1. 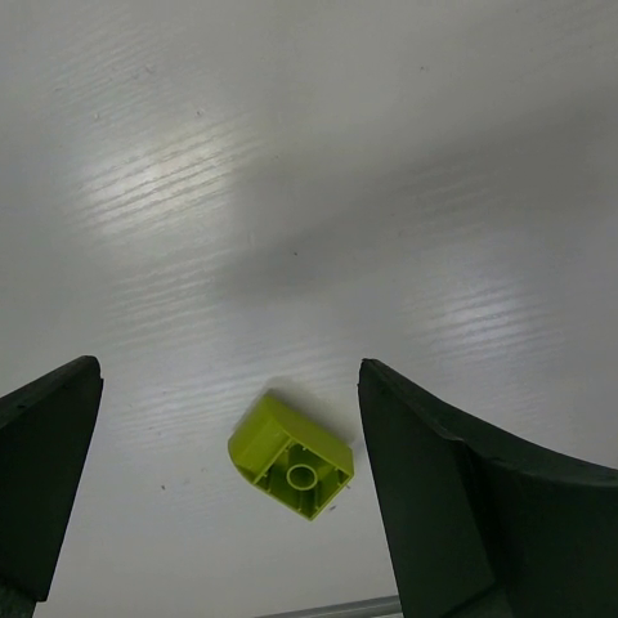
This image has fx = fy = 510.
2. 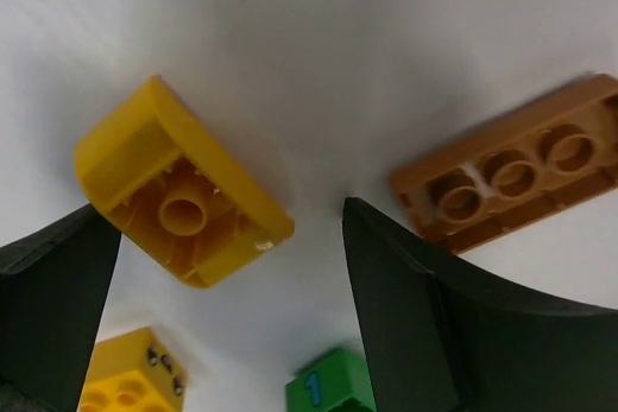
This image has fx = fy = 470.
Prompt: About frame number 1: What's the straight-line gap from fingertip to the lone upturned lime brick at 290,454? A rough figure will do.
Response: Close to 90 millimetres.

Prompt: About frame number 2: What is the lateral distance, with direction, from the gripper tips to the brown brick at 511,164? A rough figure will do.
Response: 78 millimetres to the right.

